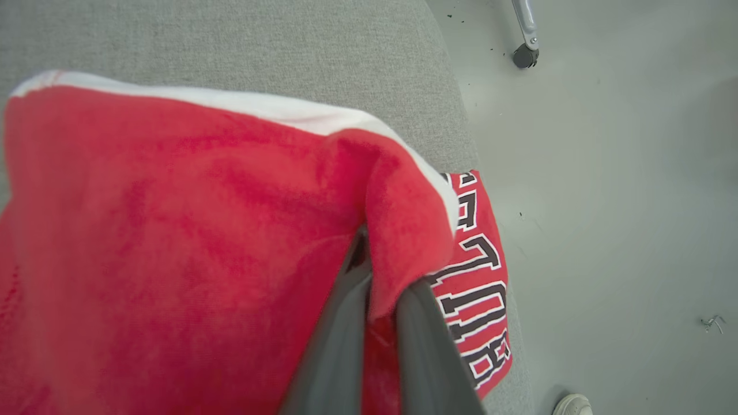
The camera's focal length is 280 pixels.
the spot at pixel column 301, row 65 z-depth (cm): 18.8
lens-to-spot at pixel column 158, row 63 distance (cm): 15.5
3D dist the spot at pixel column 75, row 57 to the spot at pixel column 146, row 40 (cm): 3.6
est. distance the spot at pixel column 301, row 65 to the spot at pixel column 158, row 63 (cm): 8.2
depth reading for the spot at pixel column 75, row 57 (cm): 14.0
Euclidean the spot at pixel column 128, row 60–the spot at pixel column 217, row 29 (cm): 5.3
